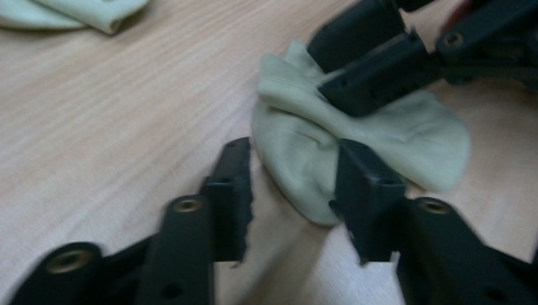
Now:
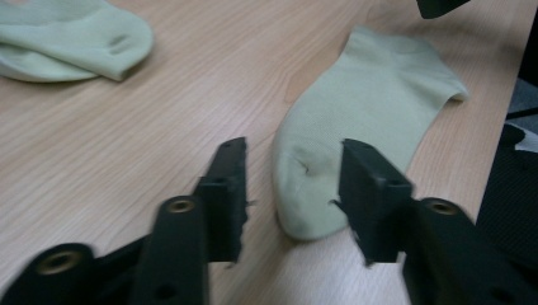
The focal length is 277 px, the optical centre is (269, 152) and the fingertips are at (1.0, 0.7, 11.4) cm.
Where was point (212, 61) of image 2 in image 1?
[224, 20]
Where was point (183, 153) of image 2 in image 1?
[177, 123]
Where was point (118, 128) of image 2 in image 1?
[103, 89]
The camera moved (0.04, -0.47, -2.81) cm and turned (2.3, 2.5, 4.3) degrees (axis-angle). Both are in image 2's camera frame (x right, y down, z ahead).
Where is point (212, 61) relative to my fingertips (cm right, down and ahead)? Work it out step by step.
Same point in image 1: (224, 20)
Lens distortion: small
With the camera's turn undone = (224, 20) rotated by (-2.3, -2.5, -4.3) degrees = (203, 36)
Shift in y = 36 − 61 = -25 px
Pixels from centre = 36 − 152 = -116 px
Depth = (focal length × move down − pixels from centre × move ahead) / shift = (277 × (-0.47) − (-116) × (-2.81)) / (-25) = (-130.19 − 325.96) / (-25) = -456.15 / (-25) = 18.2 cm
Right of the camera = (x − centre x) × depth / focal length = (212 − 269) × 18.2 / 277 = -3.7 cm
Down from the camera = (y − centre y) × depth / focal length = (61 − 152) × 18.2 / 277 = -6.0 cm
From the fingertips = (right, down, depth) − fingertips = (-3.7, -6.0, 18.2) − (1.0, 0.7, 11.4) = (-4.7, -6.7, 6.8) cm
Would closing now pinch that exact spot? no
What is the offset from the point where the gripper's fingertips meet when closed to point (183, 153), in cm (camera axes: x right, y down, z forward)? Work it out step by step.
Same point in image 1: (177, 123)
Lens distortion: small
With the camera's turn undone = (177, 123) rotated by (-2.3, -2.5, -4.3) degrees = (162, 141)
Shift in x = 162 − 183 = -21 px
Pixels from centre = 162 − 269 = -107 px
Depth = (focal length × move right − pixels from centre × move ahead) / shift = (277 × 0.04 − (-107) × (-2.81)) / (-21) = (11.08 − 300.67) / (-21) = -289.59 / (-21) = 13.8 cm
Right of the camera = (x − centre x) × depth / focal length = (183 − 269) × 13.8 / 277 = -4.3 cm
Down from the camera = (y − centre y) × depth / focal length = (153 − 152) × 13.8 / 277 = 0.0 cm
From the fingertips = (right, down, depth) − fingertips = (-4.3, 0.0, 13.8) − (1.0, 0.7, 11.4) = (-5.3, -0.7, 2.4) cm
Would closing now pinch that exact spot? no
